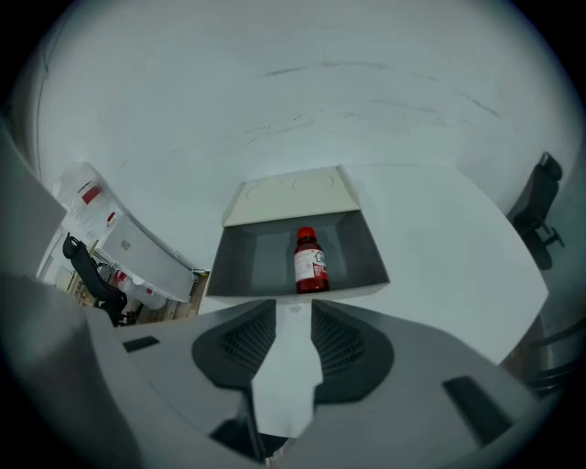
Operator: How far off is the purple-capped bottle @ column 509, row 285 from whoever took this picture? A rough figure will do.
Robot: not in view
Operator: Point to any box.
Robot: column 248, row 261
